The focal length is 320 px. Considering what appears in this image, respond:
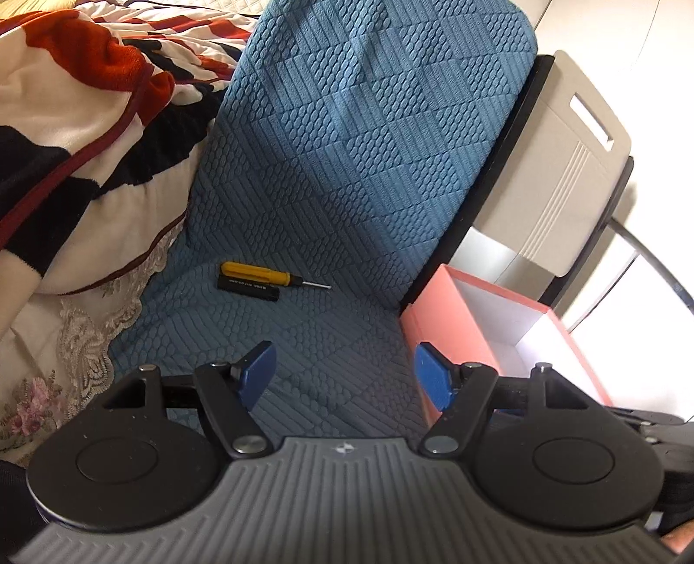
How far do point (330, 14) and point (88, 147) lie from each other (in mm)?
308

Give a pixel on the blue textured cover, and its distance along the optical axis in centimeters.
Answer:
(330, 182), 41.6 centimeters

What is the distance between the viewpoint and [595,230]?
505mm

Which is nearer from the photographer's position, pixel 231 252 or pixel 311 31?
pixel 311 31

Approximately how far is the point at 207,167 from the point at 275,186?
9.5 cm

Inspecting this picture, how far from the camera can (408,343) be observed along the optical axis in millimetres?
468

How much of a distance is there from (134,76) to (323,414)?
0.377 m

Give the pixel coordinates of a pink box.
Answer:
(443,343)

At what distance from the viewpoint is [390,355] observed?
43.2cm

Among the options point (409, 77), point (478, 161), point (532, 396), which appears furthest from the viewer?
point (478, 161)

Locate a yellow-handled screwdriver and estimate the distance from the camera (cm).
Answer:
(260, 274), 42.3 cm

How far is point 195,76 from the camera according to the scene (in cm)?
42.2

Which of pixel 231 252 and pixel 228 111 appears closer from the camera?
pixel 228 111

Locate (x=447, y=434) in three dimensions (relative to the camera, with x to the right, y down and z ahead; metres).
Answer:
(0.023, 0.036, 0.063)

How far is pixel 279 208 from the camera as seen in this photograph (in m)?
0.431

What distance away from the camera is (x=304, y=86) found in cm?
34.7

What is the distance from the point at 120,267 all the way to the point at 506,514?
11.11 inches

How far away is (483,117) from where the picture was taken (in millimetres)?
374

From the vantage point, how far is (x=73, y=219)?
0.513 ft

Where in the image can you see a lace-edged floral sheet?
(52, 360)

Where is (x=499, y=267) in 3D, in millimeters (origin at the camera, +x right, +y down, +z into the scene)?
(496, -18, 969)
